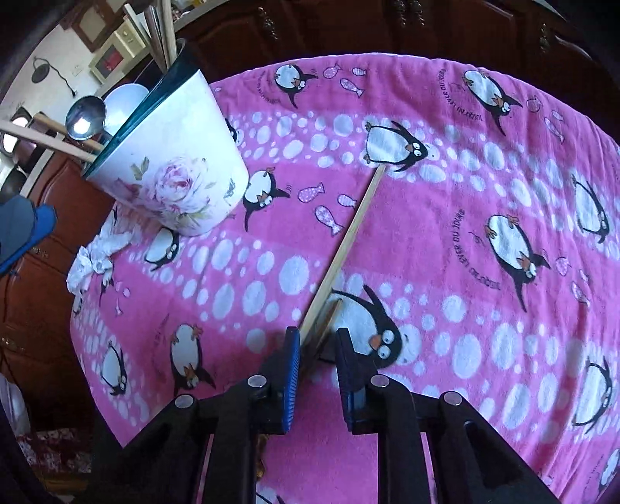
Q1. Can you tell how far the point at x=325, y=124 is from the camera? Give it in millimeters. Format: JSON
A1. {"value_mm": 187}

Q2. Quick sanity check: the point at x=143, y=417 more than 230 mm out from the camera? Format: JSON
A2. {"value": false}

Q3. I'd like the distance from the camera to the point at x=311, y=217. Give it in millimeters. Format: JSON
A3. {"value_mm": 157}

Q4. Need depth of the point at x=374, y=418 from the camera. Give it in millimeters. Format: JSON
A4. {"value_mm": 64}

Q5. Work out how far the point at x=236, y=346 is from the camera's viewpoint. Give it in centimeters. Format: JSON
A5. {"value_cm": 13.8}

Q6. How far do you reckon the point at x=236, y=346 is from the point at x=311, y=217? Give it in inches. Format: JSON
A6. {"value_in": 3.8}

